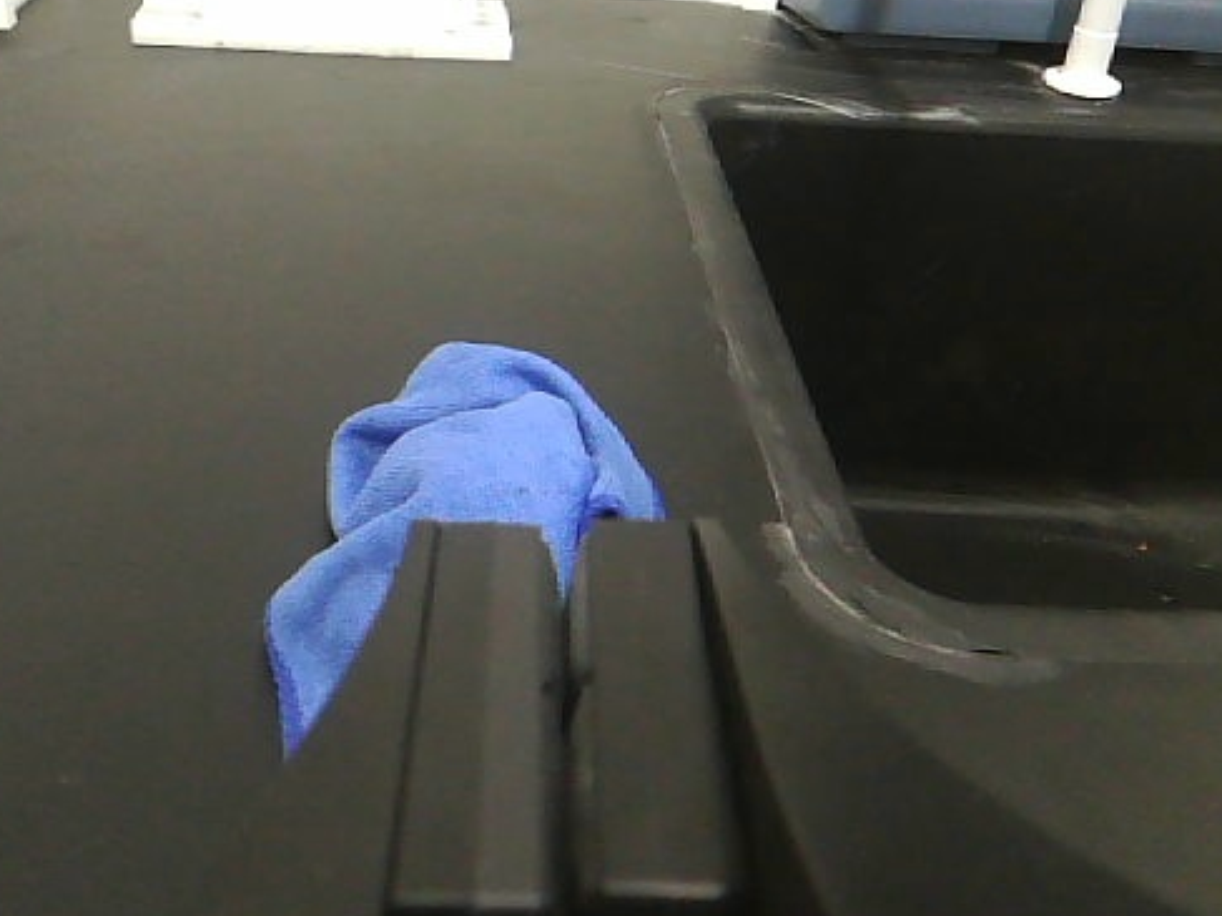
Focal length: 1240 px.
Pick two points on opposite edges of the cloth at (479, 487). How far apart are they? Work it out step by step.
True span ~ 10.4 cm
Edges: (269, 649), (594, 399)
Span in pixels = sqrt((594 - 269)**2 + (649 - 399)**2) = 410 px
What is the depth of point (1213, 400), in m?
0.803
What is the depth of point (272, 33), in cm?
72.2
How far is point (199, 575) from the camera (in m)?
0.342
